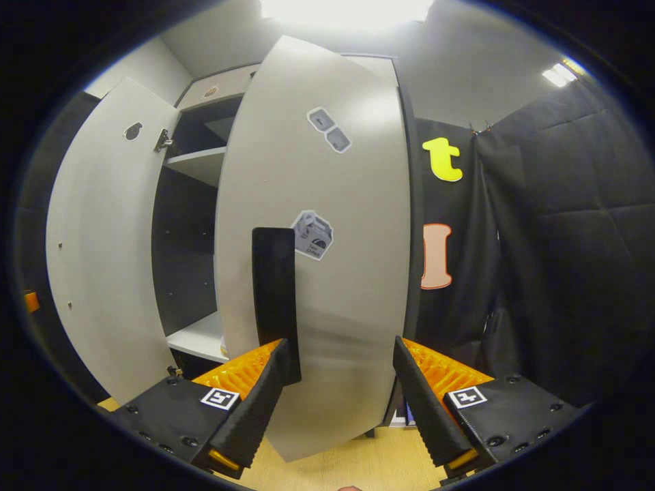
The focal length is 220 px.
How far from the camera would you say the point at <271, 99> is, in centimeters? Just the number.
25.9
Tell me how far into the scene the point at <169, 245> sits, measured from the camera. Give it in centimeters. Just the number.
41.7
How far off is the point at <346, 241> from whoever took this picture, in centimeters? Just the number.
27.2
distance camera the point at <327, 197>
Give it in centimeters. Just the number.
26.4
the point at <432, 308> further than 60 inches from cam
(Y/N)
N
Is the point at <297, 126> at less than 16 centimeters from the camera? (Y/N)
N
